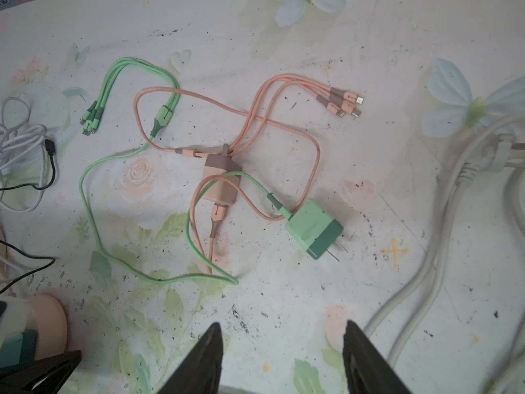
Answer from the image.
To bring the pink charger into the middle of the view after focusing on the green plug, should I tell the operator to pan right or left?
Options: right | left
left
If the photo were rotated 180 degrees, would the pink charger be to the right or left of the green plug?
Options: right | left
right
